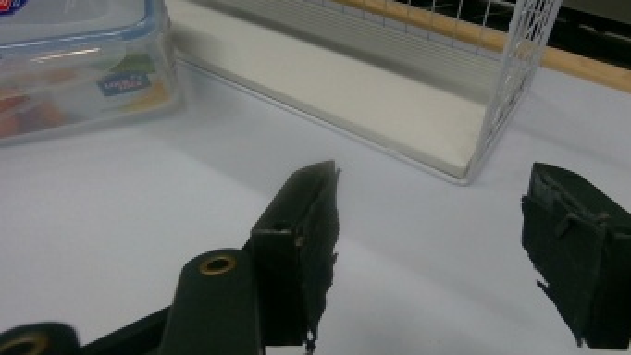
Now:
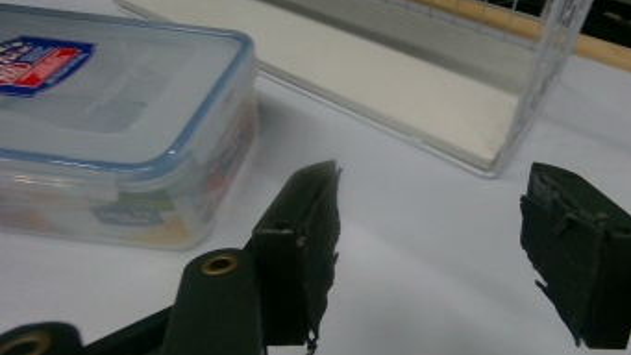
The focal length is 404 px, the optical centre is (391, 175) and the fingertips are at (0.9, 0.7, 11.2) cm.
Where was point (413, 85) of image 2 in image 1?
[389, 98]
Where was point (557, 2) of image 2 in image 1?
[515, 21]
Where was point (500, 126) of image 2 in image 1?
[471, 135]
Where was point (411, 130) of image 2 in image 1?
[387, 141]
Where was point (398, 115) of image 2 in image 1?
[374, 127]
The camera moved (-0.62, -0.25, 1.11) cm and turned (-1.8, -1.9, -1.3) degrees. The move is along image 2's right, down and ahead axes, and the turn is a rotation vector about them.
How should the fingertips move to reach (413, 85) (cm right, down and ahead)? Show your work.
Match in image 1: (389, 98)
Lens distortion: small
With the camera's turn undone = (389, 98) rotated by (1.8, 1.9, 1.3) degrees = (404, 85)
Shift in x = 404 - 413 = -9 px, too small to triangulate
Depth by eye ≈ 30.8 cm
Right of the camera = (x - centre x) × depth / focal length = (413 - 391) × 30.8 / 404 = 1.7 cm
Down from the camera = (y - centre y) × depth / focal length = (85 - 175) × 30.8 / 404 = -6.9 cm
From the fingertips = (right, down, depth) - fingertips = (1.7, -6.9, 30.8) - (0.9, 0.7, 11.2) = (0.8, -7.6, 19.6) cm
Is that point where the fingertips would close? no
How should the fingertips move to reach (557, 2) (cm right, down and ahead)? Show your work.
Match in image 1: (515, 21)
Lens distortion: small
With the camera's turn undone = (515, 21) rotated by (1.8, 1.9, 1.3) degrees = (535, 8)
Shift in x = 535 - 557 = -22 px
Pixels from centre = 535 - 391 = 144 px
Depth = (focal length × move right - pixels from centre × move ahead) / shift = (404 × (-0.62) - 144 × 1.11) / (-22) = (-250.48 - 159.84) / (-22) = -410.32 / (-22) = 18.7 cm
Right of the camera = (x - centre x) × depth / focal length = (557 - 391) × 18.7 / 404 = 7.7 cm
Down from the camera = (y - centre y) × depth / focal length = (2 - 175) × 18.7 / 404 = -8.0 cm
From the fingertips = (right, down, depth) - fingertips = (7.7, -8.0, 18.7) - (0.9, 0.7, 11.2) = (6.8, -8.7, 7.5) cm
Is that point where the fingertips would close? no
